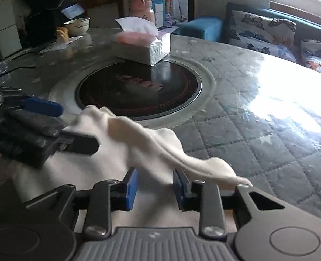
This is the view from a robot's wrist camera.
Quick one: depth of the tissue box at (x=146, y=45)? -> 39.3 cm
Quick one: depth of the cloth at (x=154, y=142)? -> 19.0 cm
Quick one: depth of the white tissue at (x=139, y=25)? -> 41.2 cm
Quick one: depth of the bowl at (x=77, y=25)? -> 67.9 cm
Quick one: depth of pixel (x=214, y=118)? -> 27.3 cm
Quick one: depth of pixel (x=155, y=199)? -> 15.5 cm
